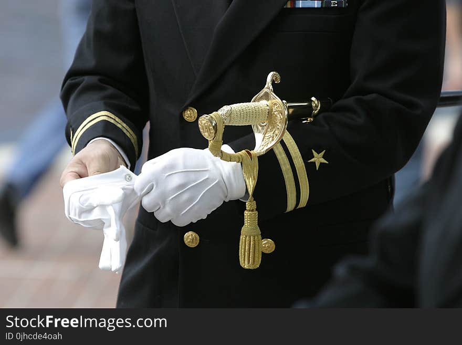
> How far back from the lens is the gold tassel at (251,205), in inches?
It's about 63.2 inches away.
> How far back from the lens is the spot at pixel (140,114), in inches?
It's about 72.6 inches away.
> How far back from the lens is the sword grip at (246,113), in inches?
It's about 61.1 inches away.
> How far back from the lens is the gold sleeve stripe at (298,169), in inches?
It's about 64.4 inches away.
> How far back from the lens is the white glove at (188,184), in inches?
It's about 62.6 inches away.
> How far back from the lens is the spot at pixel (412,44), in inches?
It's about 64.3 inches away.
